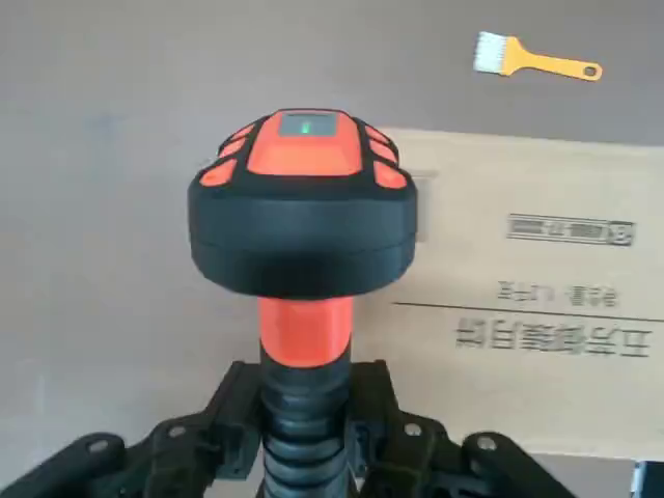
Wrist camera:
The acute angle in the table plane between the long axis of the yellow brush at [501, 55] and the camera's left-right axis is 10°.
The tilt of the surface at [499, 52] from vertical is 89°.
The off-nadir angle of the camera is 5°.
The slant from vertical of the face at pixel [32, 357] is 90°.
